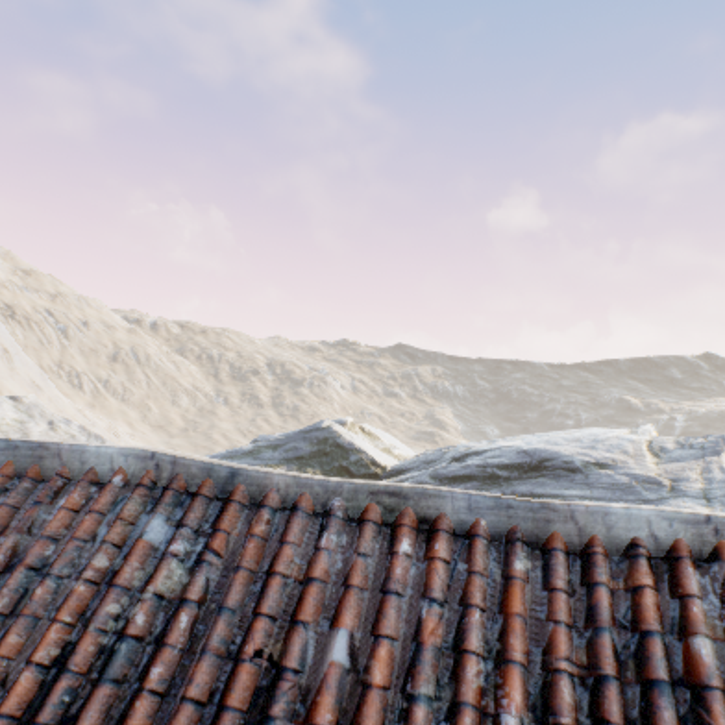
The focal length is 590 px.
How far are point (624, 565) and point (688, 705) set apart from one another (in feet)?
2.14

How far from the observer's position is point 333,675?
92.1 inches

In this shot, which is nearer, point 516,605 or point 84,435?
point 516,605

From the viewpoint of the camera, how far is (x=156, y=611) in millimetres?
2666

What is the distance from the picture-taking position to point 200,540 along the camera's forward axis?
9.84 feet

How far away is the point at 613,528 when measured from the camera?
2.83 metres

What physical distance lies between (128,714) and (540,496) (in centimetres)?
1674

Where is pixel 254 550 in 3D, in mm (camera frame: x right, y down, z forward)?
(-543, 966, 2886)

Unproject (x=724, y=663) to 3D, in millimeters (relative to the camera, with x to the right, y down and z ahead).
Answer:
(1488, 1251, 2322)

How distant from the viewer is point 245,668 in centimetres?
239

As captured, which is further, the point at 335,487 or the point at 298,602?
the point at 335,487

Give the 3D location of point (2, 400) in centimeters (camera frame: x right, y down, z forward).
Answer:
(-1899, 227, 3104)

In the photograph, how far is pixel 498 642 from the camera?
247 centimetres

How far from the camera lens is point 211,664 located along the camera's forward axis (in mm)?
2428

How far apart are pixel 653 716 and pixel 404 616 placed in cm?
105

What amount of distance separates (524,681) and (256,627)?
3.84 feet

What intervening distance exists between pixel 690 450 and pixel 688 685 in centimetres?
1930

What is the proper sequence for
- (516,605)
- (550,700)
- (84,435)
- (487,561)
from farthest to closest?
(84,435) → (487,561) → (516,605) → (550,700)

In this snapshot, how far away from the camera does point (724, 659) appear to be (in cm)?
233

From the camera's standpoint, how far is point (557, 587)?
8.60 feet

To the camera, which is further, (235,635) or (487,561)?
(487,561)

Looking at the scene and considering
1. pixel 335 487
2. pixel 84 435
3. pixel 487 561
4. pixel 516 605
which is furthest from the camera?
pixel 84 435

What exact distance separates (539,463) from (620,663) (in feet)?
57.6
